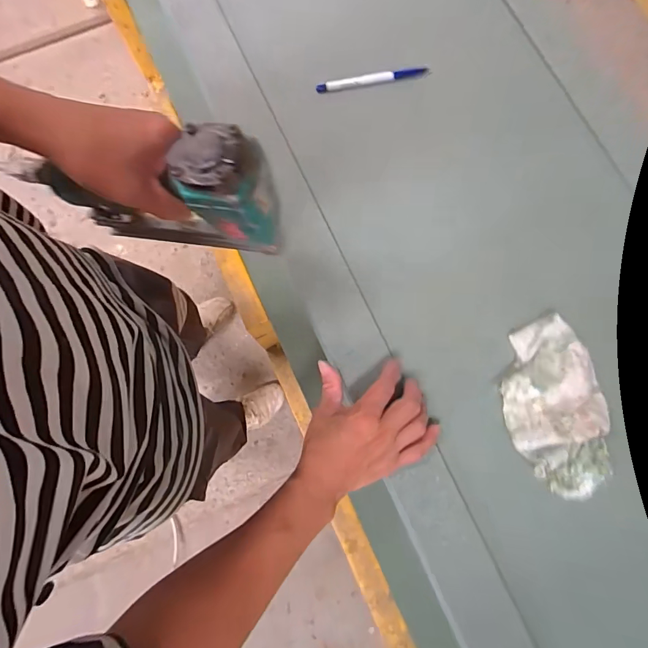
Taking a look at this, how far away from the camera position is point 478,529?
42.6cm

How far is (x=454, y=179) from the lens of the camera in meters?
0.661

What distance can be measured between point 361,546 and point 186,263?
98.6 centimetres

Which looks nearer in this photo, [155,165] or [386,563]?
[155,165]

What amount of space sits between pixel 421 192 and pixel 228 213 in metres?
0.450

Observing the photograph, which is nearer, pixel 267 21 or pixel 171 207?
pixel 171 207

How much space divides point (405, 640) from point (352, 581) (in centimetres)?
60.5

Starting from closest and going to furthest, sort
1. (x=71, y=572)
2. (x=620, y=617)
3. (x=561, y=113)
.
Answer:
(x=620, y=617) < (x=561, y=113) < (x=71, y=572)

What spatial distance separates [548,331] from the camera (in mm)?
455

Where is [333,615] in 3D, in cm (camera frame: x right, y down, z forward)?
(2.5, 76.0, 108.3)

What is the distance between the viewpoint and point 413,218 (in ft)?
2.317

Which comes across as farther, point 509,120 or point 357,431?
point 509,120

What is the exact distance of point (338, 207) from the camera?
2.354ft

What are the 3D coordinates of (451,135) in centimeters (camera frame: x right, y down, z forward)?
(19.2, -28.4, 62.5)

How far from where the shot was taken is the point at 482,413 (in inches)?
17.94

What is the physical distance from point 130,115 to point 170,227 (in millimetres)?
136

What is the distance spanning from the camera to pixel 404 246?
0.727 m

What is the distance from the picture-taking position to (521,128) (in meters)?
0.588

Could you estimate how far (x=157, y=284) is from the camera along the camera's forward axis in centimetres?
62.7

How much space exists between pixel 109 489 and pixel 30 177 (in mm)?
298

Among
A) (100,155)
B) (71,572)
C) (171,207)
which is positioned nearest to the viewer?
(100,155)

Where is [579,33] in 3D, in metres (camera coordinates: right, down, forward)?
(0.982, -1.116, 1.597)

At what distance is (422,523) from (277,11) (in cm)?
126.2
